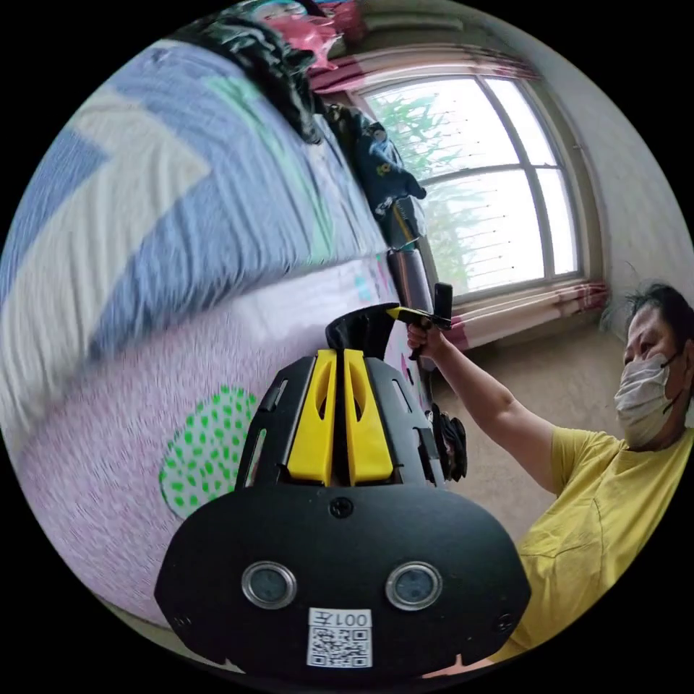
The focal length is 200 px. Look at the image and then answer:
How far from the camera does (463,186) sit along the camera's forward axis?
153.8 centimetres

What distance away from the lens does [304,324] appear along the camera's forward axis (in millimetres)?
229

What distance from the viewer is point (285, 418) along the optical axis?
0.257ft

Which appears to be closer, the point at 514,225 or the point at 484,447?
the point at 484,447

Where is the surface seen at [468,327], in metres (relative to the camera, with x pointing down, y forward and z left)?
(-0.222, 1.572, -1.017)

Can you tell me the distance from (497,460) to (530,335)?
4.510 ft

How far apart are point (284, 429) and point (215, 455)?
68 millimetres

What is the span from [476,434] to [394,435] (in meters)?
1.587

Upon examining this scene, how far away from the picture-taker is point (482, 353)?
186.7 centimetres

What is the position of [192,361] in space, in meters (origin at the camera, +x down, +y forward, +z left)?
(0.005, 0.100, 0.095)

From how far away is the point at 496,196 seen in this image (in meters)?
1.475

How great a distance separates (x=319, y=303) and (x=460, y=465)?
1021 mm

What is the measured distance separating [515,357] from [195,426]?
2.267 m

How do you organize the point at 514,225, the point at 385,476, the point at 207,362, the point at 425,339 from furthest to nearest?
the point at 514,225 → the point at 425,339 → the point at 207,362 → the point at 385,476

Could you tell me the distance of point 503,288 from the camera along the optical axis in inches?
65.71

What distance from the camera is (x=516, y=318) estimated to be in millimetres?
1373

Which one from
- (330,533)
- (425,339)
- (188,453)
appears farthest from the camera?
(425,339)

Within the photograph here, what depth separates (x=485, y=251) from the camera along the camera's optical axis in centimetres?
172.6

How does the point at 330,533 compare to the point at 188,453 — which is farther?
the point at 188,453

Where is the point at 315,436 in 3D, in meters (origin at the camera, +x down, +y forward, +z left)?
(0.032, 0.073, 0.013)

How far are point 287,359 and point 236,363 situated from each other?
60mm

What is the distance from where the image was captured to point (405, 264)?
4.140 feet

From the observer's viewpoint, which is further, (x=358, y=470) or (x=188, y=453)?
(x=188, y=453)
